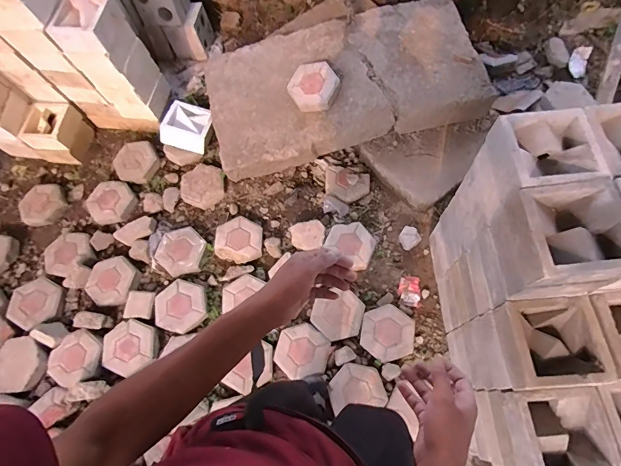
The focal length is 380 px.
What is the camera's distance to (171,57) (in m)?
2.081

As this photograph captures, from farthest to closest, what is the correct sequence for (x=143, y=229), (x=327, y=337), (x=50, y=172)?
(x=50, y=172)
(x=143, y=229)
(x=327, y=337)

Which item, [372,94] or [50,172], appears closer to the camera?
[372,94]

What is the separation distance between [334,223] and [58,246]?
122.5 cm

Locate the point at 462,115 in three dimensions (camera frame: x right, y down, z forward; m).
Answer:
(0.668, -0.513, 1.648)

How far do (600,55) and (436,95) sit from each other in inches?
40.84

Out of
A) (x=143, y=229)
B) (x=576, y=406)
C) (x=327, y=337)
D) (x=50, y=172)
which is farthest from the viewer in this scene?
(x=50, y=172)

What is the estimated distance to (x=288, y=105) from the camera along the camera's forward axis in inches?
65.49

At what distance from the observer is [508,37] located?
6.431ft

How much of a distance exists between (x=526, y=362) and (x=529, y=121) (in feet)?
1.882

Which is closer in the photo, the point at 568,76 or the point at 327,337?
the point at 327,337

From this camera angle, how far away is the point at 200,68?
6.849 ft

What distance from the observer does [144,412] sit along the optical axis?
1.350 feet

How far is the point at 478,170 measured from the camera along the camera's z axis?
3.472 ft

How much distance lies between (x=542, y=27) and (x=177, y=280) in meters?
2.204

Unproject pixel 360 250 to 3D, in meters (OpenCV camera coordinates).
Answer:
(0.209, 0.073, 1.574)

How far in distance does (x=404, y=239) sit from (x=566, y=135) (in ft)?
2.507

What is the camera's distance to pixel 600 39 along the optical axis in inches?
73.27

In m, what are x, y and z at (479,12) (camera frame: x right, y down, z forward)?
(0.922, -1.202, 2.046)

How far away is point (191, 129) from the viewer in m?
1.814

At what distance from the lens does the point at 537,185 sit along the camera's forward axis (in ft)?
2.740

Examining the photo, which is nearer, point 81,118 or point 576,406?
point 576,406

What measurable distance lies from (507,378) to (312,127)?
1.163 metres
